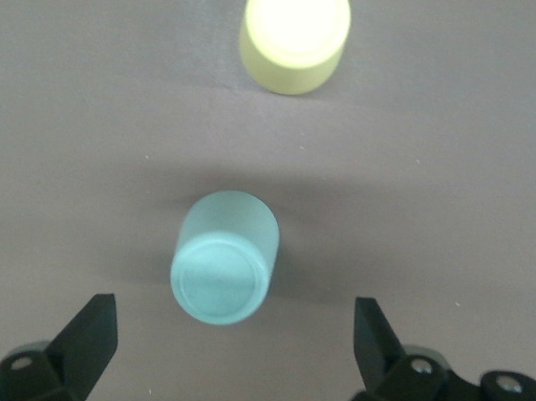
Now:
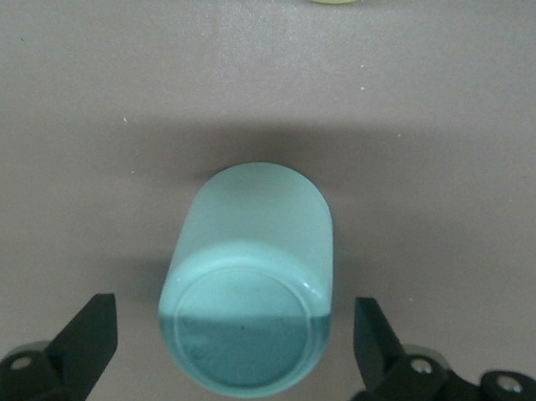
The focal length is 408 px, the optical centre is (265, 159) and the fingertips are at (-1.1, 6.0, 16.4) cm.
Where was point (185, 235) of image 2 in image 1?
[184, 230]
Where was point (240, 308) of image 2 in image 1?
[219, 269]
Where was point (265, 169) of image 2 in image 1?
[238, 194]
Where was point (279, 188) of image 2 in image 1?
[246, 207]
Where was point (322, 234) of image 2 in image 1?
[272, 238]
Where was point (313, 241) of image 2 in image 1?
[266, 240]
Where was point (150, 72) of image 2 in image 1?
[166, 127]
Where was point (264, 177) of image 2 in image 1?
[238, 198]
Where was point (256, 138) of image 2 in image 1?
[232, 175]
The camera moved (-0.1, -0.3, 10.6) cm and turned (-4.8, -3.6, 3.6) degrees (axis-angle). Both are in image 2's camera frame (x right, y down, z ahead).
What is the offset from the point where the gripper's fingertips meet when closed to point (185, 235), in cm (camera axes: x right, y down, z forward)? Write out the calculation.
Match in image 1: (184, 230)
Lens distortion: small
Corrected for the turn = (184, 230) rotated by (4.8, 3.6, -3.6) degrees = (215, 199)
Parallax in y = 199 − 235 = -36 px
Pixels from centre = 199 − 159 = 40 px
Depth = (focal length × move down − pixels from centre × move ahead) ÷ parallax = (408 × (-0.3) − 40 × 10.6) ÷ (-36) = (-122.4 − 424) ÷ (-36) = -546.4 ÷ (-36) = 15.2 cm
Right of the camera = (x − centre x) × depth ÷ focal length = (185 − 265) × 15.2 ÷ 408 = -3.0 cm
Down from the camera = (y − centre y) × depth ÷ focal length = (235 − 159) × 15.2 ÷ 408 = 2.8 cm
From the fingertips = (right, down, depth) − fingertips = (-3.0, 2.8, 15.2) − (-1.1, 6.0, 16.4) = (-1.9, -3.2, -1.2) cm
Between the fingers? no
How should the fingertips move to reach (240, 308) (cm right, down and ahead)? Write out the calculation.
Match in image 1: (219, 269)
Lens distortion: small
Corrected for the turn = (219, 269) rotated by (4.8, 3.6, -3.6) degrees = (251, 234)
Parallax in y = 234 − 308 = -74 px
Pixels from centre = 234 − 159 = 75 px
Depth = (focal length × move down − pixels from centre × move ahead) ÷ parallax = (408 × (-0.3) − 75 × 10.6) ÷ (-74) = (-122.4 − 795) ÷ (-74) = -917.4 ÷ (-74) = 12.4 cm
Right of the camera = (x − centre x) × depth ÷ focal length = (240 − 265) × 12.4 ÷ 408 = -0.8 cm
Down from the camera = (y − centre y) × depth ÷ focal length = (308 − 159) × 12.4 ÷ 408 = 4.5 cm
From the fingertips = (right, down, depth) − fingertips = (-0.8, 4.5, 12.4) − (-1.1, 6.0, 16.4) = (0.3, -1.5, -4.0) cm
Between the fingers? no
